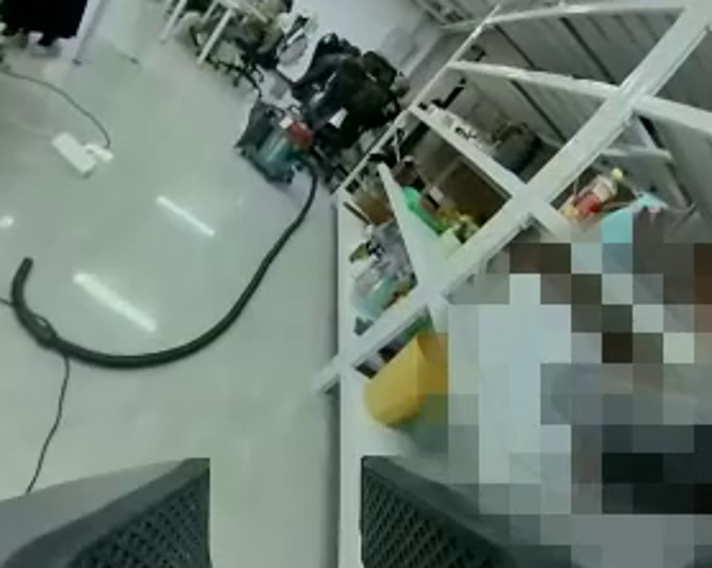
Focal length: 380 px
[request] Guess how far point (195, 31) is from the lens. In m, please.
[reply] 3.74
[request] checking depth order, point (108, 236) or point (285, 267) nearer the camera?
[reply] point (108, 236)
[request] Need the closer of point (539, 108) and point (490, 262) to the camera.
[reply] point (490, 262)
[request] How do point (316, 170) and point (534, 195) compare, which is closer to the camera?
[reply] point (534, 195)
